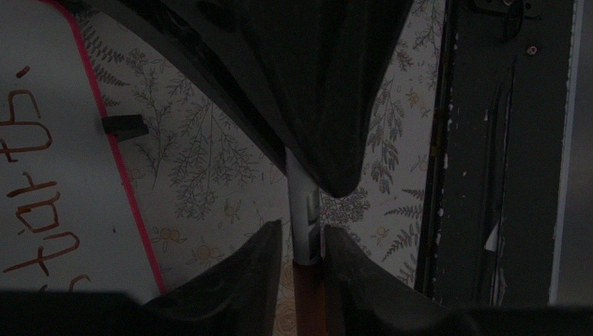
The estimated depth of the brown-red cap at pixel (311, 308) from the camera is 14 centimetres.
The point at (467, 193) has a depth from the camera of 38 centimetres.
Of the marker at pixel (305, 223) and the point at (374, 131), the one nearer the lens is the marker at pixel (305, 223).
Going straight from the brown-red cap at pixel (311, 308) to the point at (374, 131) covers 25 centimetres.
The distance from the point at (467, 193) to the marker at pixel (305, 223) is 30 centimetres.
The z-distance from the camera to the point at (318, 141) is 11 centimetres.
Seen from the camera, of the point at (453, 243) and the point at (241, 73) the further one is the point at (453, 243).
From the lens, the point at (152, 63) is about 36 centimetres away.
